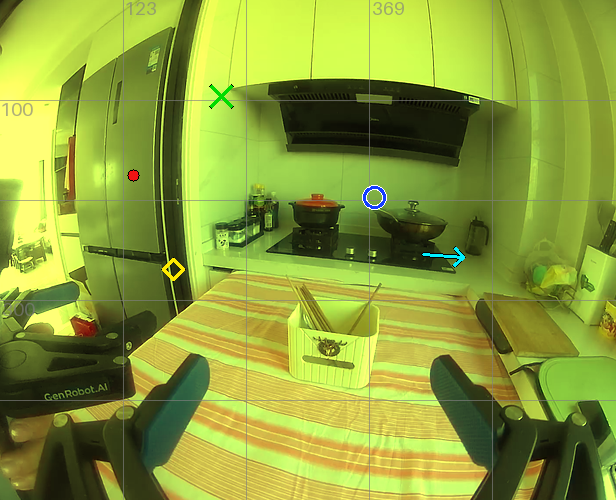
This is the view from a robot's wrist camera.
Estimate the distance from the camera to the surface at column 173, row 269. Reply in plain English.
It's 40.1 inches away.
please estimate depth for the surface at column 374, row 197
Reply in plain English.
I'd say 54.5 inches.
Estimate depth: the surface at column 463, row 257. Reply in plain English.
Roughly 43.8 inches.
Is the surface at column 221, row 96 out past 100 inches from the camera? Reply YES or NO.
NO.
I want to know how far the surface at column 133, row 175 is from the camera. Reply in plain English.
It's roughly 38.4 inches from the lens.
